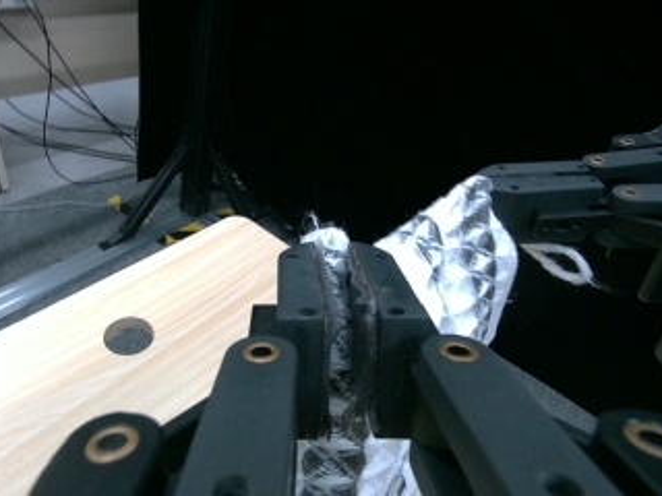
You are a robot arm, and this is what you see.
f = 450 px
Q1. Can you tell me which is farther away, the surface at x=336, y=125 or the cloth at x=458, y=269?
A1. the surface at x=336, y=125

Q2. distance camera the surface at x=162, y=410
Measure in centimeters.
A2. around 39.9 centimetres

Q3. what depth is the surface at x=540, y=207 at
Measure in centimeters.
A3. around 16.4 centimetres

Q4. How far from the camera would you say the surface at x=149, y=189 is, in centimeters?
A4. around 139.1 centimetres

